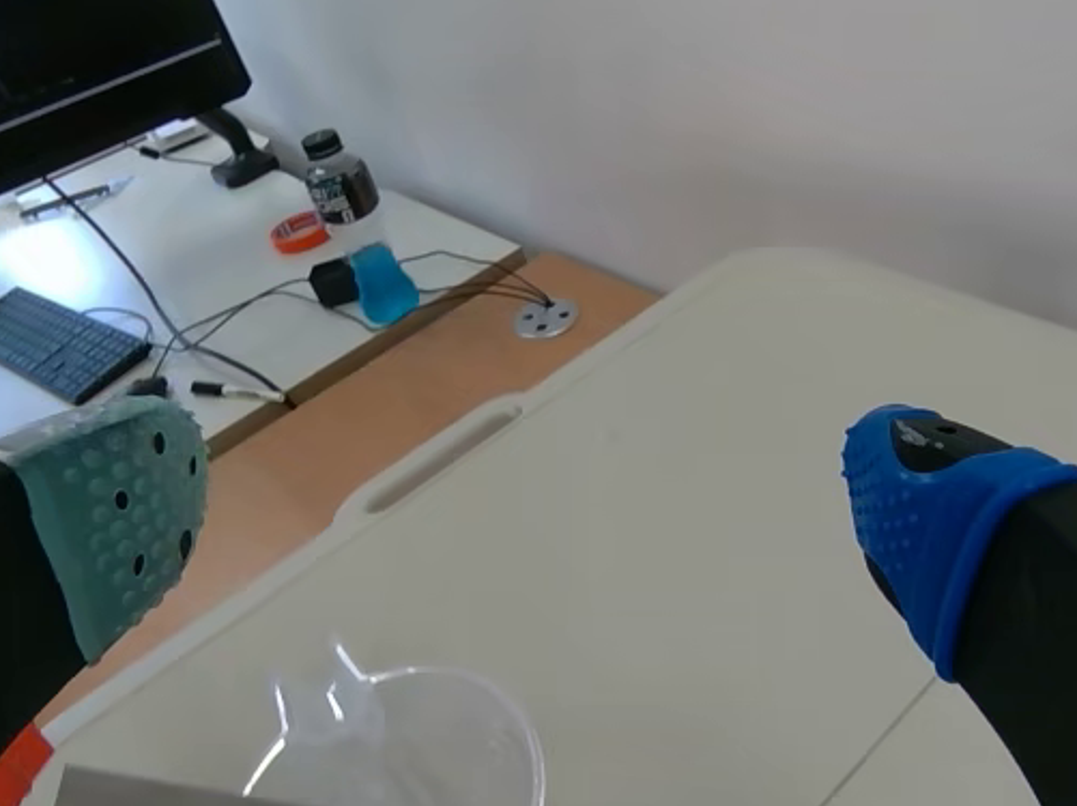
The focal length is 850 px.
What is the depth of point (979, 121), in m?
0.56
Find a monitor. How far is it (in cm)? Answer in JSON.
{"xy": [63, 26], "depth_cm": 109.4}
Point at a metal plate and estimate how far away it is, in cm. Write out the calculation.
Pixel: (536, 323)
Endpoints: (514, 325), (576, 315)
Size in the image = √((576 - 514)² + (325 - 315)²) = 63 px
True size ≈ 7.1 cm
Distance from the camera = focal length × true size / size in the image = 850 × 7.1 / 63 = 95.8 cm
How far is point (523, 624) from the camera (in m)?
0.38
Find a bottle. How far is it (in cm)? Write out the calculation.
Pixel: (345, 194)
Endpoints: (315, 134), (369, 244)
Size in the image = √((369 - 315)² + (244 - 134)²) = 123 px
True size ≈ 13.2 cm
Distance from the camera = focal length × true size / size in the image = 850 × 13.2 / 123 = 91.2 cm
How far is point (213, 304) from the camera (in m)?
1.12
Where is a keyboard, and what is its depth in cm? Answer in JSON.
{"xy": [54, 344], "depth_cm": 110.7}
